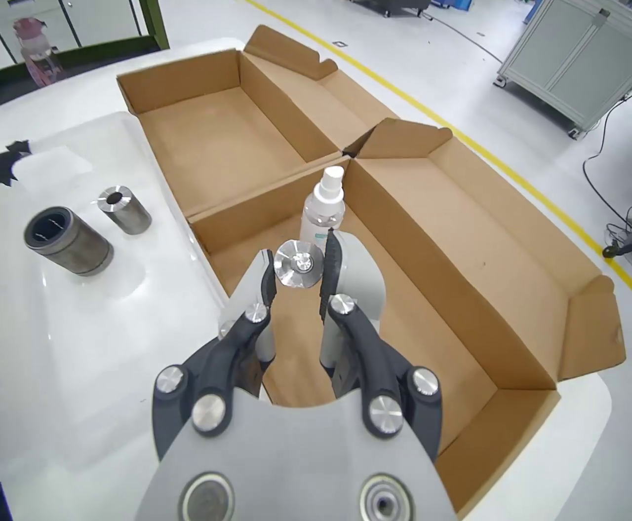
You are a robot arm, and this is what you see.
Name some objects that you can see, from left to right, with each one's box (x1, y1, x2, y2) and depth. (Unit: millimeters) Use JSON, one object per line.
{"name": "small metal cylinder", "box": [24, 207, 114, 276], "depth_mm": 219}
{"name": "grey metal cabinet", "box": [63, 0, 140, 46], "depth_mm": 1234}
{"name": "small metal cylinder", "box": [97, 186, 152, 235], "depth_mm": 261}
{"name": "brown cardboard box", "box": [119, 28, 625, 517], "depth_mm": 229}
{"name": "clear spray bottle", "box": [300, 166, 346, 252], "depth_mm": 208}

